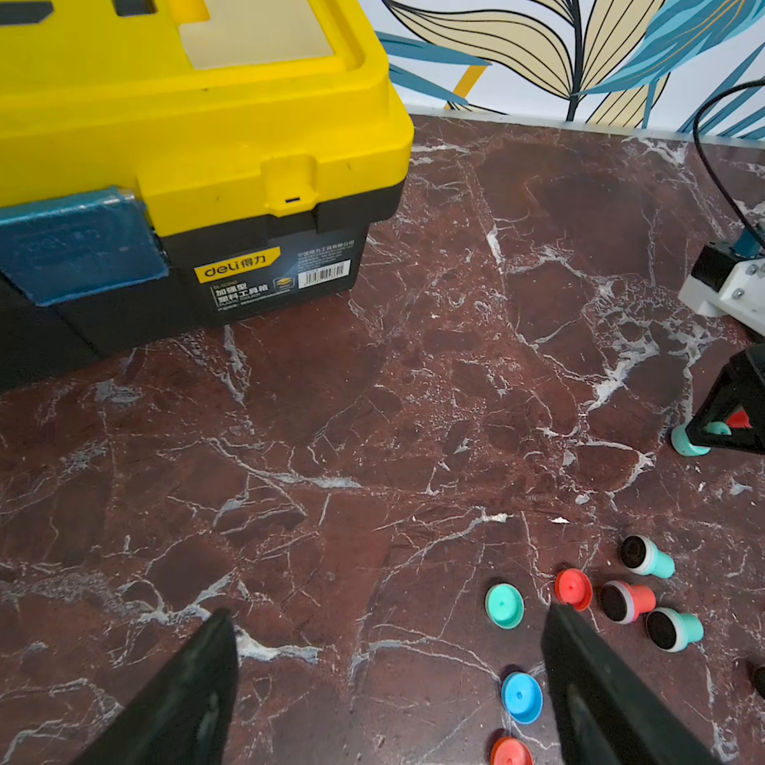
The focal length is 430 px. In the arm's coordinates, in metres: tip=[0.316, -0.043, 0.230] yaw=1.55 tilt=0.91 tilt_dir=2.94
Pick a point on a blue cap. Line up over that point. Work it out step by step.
Blue cap: pixel (521, 696)
Going straight down, the gripper lands at: (320, 597)
Offset right in the picture ~ 0.137 m
Offset up in the picture ~ -0.057 m
Picture right, in the arm's axes = (cos(yaw), sin(yaw)) = (cos(1.55), sin(1.55)) = (0.021, 1.000)
Picture up, in the arm's axes = (-sin(yaw), cos(yaw)) = (-1.000, 0.021)
Move = offset right * picture right + offset up * picture up = 0.137 * (0.021, 1.000) + (-0.057) * (-1.000, 0.021) = (0.060, 0.136) m
Goal = tip + move = (0.316, -0.043) + (0.060, 0.136) = (0.376, 0.093) m
Distance to move = sqrt(0.060**2 + 0.136**2) = 0.149 m
Already lined up (within 0.02 m)? 0.149 >= 0.02, so no
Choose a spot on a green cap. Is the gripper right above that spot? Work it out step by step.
Green cap: pixel (504, 604)
Going straight down, the gripper lands at: (320, 597)
Offset right in the picture ~ 0.130 m
Offset up in the picture ~ -0.004 m
Picture right, in the arm's axes = (cos(yaw), sin(yaw)) = (cos(1.55), sin(1.55)) = (0.021, 1.000)
Picture up, in the arm's axes = (-sin(yaw), cos(yaw)) = (-1.000, 0.021)
Move = offset right * picture right + offset up * picture up = 0.130 * (0.021, 1.000) + (-0.004) * (-1.000, 0.021) = (0.007, 0.130) m
Goal = tip + move = (0.316, -0.043) + (0.007, 0.130) = (0.323, 0.087) m
Distance to move = sqrt(0.007**2 + 0.130**2) = 0.130 m
Lined up (within 0.02 m)? 0.130 >= 0.02, so no
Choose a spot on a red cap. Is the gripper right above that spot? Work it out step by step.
Red cap: pixel (574, 589)
Going straight down, the gripper lands at: (320, 597)
Offset right in the picture ~ 0.187 m
Offset up in the picture ~ 0.004 m
Picture right, in the arm's axes = (cos(yaw), sin(yaw)) = (cos(1.55), sin(1.55)) = (0.021, 1.000)
Picture up, in the arm's axes = (-sin(yaw), cos(yaw)) = (-1.000, 0.021)
Move = offset right * picture right + offset up * picture up = 0.187 * (0.021, 1.000) + 0.004 * (-1.000, 0.021) = (0.000, 0.187) m
Goal = tip + move = (0.316, -0.043) + (0.000, 0.187) = (0.316, 0.144) m
Distance to move = sqrt(0.000**2 + 0.187**2) = 0.187 m
Lined up (within 0.02 m)? 0.187 >= 0.02, so no
